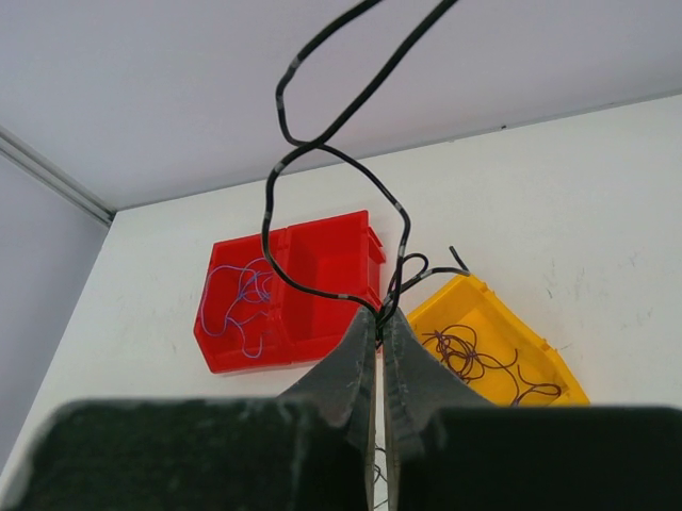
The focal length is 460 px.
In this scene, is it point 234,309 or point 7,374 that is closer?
point 234,309

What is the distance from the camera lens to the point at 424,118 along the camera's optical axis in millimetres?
718

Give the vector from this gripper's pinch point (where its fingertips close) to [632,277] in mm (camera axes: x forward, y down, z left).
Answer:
(348, 6, -322)

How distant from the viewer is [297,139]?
2.588 feet

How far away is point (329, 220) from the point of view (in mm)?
623

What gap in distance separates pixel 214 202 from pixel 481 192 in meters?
0.491

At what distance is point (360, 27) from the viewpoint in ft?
2.014

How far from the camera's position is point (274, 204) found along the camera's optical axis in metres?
0.806

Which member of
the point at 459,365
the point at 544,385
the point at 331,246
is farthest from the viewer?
the point at 331,246

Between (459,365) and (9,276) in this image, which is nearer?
(459,365)

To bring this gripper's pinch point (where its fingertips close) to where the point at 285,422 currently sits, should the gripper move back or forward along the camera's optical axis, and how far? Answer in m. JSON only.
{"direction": "back", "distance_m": 0.116}

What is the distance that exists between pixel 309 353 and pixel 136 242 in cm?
49.7

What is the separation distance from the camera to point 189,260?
2.685 ft

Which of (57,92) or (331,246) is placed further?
(57,92)

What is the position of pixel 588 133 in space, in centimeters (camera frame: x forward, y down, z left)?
(62.4, -17.4, -35.3)

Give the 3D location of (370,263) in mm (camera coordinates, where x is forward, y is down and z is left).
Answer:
(593, 10, -39)

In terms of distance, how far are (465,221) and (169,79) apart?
0.491 m

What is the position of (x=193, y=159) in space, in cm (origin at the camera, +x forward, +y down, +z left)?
(85.4, -17.3, 26.2)

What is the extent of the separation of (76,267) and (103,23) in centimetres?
48.1

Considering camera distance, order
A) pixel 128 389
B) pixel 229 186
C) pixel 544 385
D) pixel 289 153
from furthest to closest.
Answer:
1. pixel 229 186
2. pixel 289 153
3. pixel 128 389
4. pixel 544 385

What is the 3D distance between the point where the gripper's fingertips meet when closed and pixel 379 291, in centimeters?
47.4

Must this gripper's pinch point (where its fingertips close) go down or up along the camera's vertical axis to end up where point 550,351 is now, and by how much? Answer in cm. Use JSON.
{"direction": "down", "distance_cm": 7.3}

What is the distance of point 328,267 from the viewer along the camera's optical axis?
0.682m

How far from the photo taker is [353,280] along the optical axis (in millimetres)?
653

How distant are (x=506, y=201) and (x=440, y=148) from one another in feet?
0.519

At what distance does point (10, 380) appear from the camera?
803 millimetres

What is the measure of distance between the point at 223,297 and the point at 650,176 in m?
0.595
